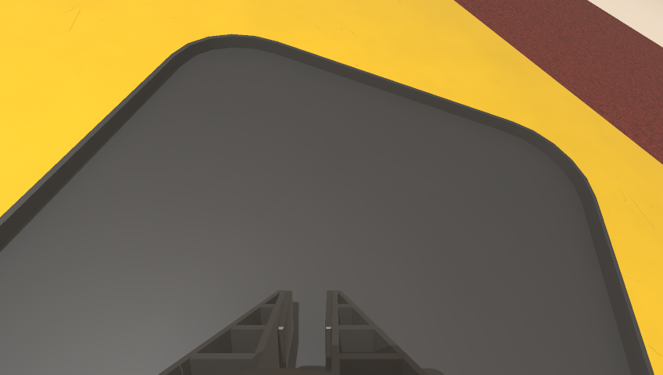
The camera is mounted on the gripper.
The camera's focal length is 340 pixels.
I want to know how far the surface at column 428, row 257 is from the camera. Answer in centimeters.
The surface at column 428, row 257 sits about 17.5 cm away.
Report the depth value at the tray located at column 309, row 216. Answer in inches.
I'd say 6.9 in.
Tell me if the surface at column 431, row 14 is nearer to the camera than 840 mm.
yes
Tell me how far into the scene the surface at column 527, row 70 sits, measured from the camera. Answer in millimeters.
328 mm, roughly.
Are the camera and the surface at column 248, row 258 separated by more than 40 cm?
no
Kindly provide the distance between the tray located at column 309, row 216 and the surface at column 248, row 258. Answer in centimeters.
Estimated: 3.8 cm.
